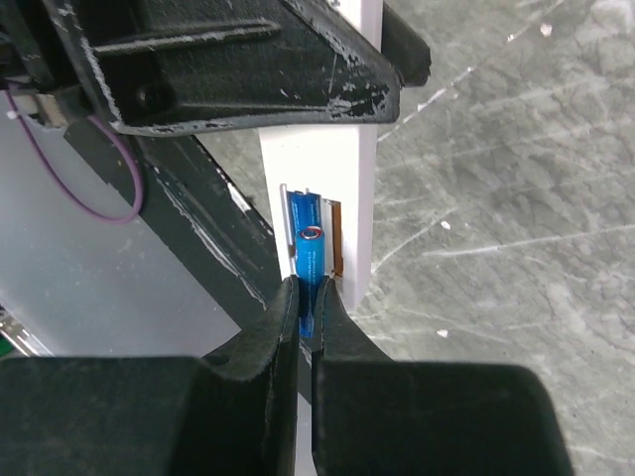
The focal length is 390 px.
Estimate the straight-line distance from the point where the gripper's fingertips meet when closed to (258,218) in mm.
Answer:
227

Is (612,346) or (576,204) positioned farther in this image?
(612,346)

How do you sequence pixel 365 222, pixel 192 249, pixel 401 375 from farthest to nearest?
pixel 192 249 > pixel 365 222 > pixel 401 375

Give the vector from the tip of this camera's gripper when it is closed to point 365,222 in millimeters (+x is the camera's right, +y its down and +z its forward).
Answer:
(20, -23, -12)

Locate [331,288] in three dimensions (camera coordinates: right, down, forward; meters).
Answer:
(0.002, 0.017, 0.126)

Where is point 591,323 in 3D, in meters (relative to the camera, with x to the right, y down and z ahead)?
(0.208, 0.068, 0.302)

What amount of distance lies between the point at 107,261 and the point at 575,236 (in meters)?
0.481

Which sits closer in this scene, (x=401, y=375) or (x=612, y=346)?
(x=401, y=375)

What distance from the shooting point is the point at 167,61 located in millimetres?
110

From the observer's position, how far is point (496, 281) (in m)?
0.313

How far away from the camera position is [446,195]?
0.975 feet

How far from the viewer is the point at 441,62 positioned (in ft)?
0.851

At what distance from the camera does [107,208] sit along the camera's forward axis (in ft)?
1.395

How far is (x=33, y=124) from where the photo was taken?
0.408m

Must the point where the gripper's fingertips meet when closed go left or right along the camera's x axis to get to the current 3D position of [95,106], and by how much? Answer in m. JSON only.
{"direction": "left", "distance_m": 0.061}

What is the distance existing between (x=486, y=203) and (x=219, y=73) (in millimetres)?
237

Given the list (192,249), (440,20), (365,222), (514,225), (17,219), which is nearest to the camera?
(365,222)

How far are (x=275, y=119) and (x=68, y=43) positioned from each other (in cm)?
5.7

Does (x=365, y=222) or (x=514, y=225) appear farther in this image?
(x=514, y=225)

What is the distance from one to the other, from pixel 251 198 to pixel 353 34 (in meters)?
0.279

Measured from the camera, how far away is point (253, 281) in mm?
400

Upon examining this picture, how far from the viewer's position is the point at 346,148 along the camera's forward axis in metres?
0.117

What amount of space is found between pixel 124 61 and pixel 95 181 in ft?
1.187

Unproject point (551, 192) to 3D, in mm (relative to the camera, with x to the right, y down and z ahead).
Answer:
(158, -30, 271)

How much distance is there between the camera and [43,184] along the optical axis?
0.446 metres

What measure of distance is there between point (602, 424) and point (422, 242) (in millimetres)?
229

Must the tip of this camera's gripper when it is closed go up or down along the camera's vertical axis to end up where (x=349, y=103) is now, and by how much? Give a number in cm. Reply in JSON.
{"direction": "up", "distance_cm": 5.2}
